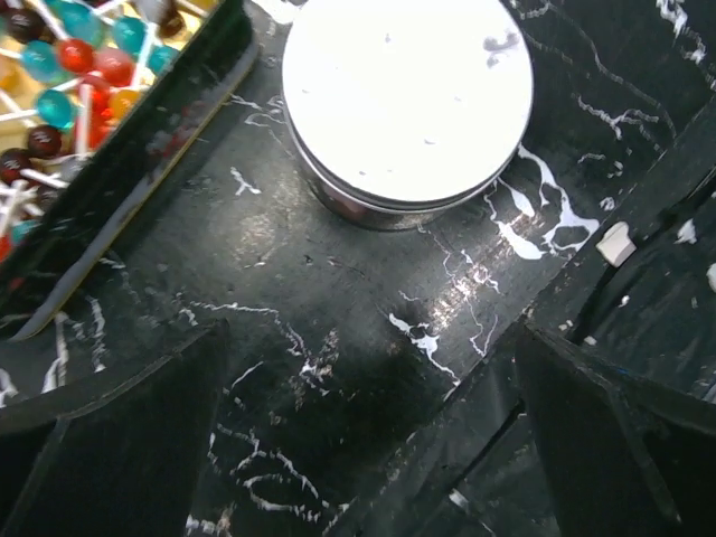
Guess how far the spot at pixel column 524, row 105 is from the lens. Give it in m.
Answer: About 0.16 m.
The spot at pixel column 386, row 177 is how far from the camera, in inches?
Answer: The spot at pixel column 386, row 177 sits about 6 in away.
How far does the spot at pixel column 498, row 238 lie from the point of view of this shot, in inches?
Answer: 9 in.
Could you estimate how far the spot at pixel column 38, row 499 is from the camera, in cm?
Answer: Estimated at 7 cm.
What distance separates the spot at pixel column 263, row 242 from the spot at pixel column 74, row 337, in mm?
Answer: Around 89 mm, point to point.
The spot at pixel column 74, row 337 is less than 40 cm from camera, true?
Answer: yes
